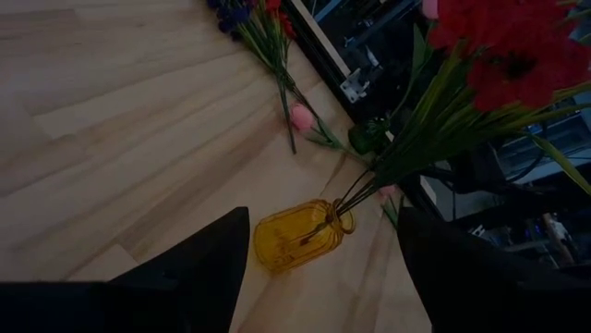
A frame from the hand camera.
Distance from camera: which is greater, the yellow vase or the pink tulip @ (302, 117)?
pink tulip

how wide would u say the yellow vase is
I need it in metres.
0.056

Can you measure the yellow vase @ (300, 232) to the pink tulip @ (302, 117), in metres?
0.255

